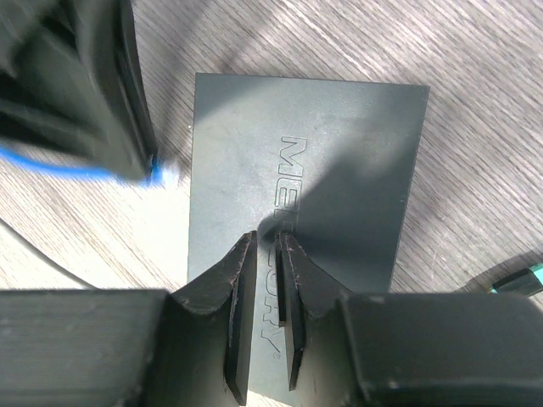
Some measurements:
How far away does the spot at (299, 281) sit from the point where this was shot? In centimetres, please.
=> Approximately 9.0 centimetres
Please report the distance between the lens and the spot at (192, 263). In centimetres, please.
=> Approximately 17.2 centimetres
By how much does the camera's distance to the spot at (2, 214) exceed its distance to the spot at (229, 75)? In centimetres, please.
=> Approximately 11.4 centimetres
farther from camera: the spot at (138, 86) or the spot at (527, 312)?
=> The spot at (138, 86)
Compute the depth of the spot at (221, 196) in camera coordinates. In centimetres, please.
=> Approximately 15.8 centimetres
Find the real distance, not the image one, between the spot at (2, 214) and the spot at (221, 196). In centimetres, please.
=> Approximately 21.2 centimetres
